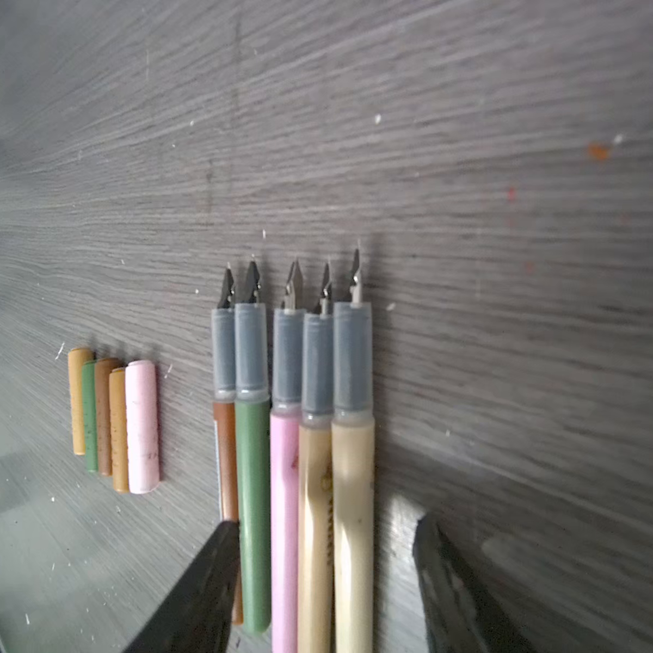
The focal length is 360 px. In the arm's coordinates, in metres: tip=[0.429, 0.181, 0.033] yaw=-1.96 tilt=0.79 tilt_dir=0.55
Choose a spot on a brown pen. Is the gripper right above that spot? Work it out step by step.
Brown pen: at (224, 361)
Going straight down, the gripper lands at: (338, 530)
Gap right in the image ≈ -0.048 m
Gap up in the image ≈ 0.039 m
Image right, in the arm's axes = (cos(yaw), sin(yaw)) = (cos(-1.96), sin(-1.96)) = (-0.379, -0.925)
Image up, in the arm's axes = (-sin(yaw), cos(yaw)) = (0.925, -0.379)
Move = gap right × image right + gap up × image up = -0.048 × (-0.379, -0.925) + 0.039 × (0.925, -0.379) = (0.054, 0.030) m
Target = tip + move = (0.429, 0.181) + (0.054, 0.030) = (0.483, 0.211) m
Distance to move = √(0.054² + 0.030²) = 0.062 m
Lined up (within 0.02 m)? 0.062 ≥ 0.02, so no
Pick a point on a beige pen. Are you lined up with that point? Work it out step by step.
Beige pen: at (315, 427)
Going straight down, the gripper lands at: (338, 530)
Gap right in the image ≈ -0.008 m
Gap up in the image ≈ 0.025 m
Image right, in the arm's axes = (cos(yaw), sin(yaw)) = (cos(-1.96), sin(-1.96)) = (-0.379, -0.925)
Image up, in the arm's axes = (-sin(yaw), cos(yaw)) = (0.925, -0.379)
Move = gap right × image right + gap up × image up = -0.008 × (-0.379, -0.925) + 0.025 × (0.925, -0.379) = (0.026, -0.002) m
Target = tip + move = (0.429, 0.181) + (0.026, -0.002) = (0.455, 0.179) m
Distance to move = √(0.026² + (-0.002)²) = 0.026 m
Lined up (within 0.02 m)? 0.026 ≥ 0.02, so no
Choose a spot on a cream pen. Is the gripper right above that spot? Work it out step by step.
Cream pen: at (355, 420)
Going straight down, the gripper lands at: (338, 530)
Gap right in the image ≈ 0.006 m
Gap up in the image ≈ 0.028 m
Image right, in the arm's axes = (cos(yaw), sin(yaw)) = (cos(-1.96), sin(-1.96)) = (-0.379, -0.925)
Image up, in the arm's axes = (-sin(yaw), cos(yaw)) = (0.925, -0.379)
Move = gap right × image right + gap up × image up = 0.006 × (-0.379, -0.925) + 0.028 × (0.925, -0.379) = (0.024, -0.016) m
Target = tip + move = (0.429, 0.181) + (0.024, -0.016) = (0.453, 0.165) m
Distance to move = √(0.024² + (-0.016)²) = 0.029 m
Lined up (within 0.02 m)? 0.029 ≥ 0.02, so no
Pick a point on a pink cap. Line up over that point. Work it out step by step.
Pink cap: at (141, 373)
Going straight down, the gripper lands at: (338, 530)
Gap right in the image ≈ -0.113 m
Gap up in the image ≈ 0.029 m
Image right, in the arm's axes = (cos(yaw), sin(yaw)) = (cos(-1.96), sin(-1.96)) = (-0.379, -0.925)
Image up, in the arm's axes = (-sin(yaw), cos(yaw)) = (0.925, -0.379)
Move = gap right × image right + gap up × image up = -0.113 × (-0.379, -0.925) + 0.029 × (0.925, -0.379) = (0.070, 0.094) m
Target = tip + move = (0.429, 0.181) + (0.070, 0.094) = (0.499, 0.275) m
Distance to move = √(0.070² + 0.094²) = 0.117 m
Already lined up (within 0.02 m)? 0.117 ≥ 0.02, so no
